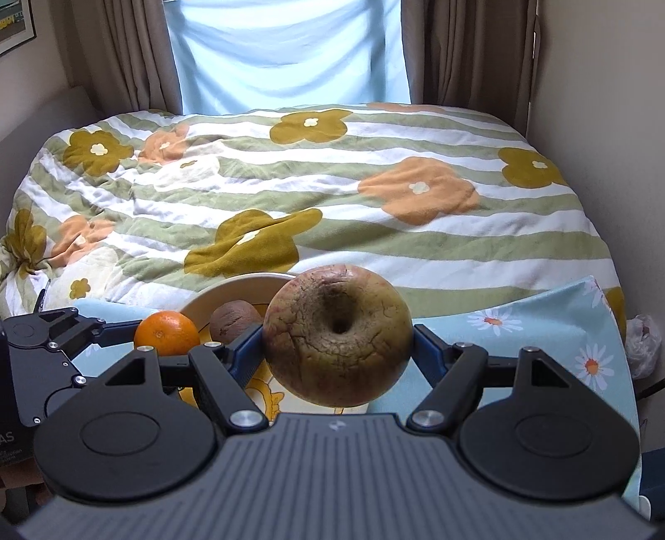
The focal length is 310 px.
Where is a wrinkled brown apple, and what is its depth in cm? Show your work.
Position in the image: (338, 330)
Edge pixels: (262, 335), (412, 335)
Apparent size = 412 - 262 = 150 px
Real size ≈ 6.0 cm
Depth = focal length × real size / apparent size = 310 × 6.0 / 150 = 12.4 cm
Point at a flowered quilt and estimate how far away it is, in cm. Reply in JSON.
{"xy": [137, 209], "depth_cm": 79.7}
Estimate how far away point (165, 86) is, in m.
1.218
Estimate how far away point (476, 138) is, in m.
0.888
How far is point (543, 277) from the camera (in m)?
0.489
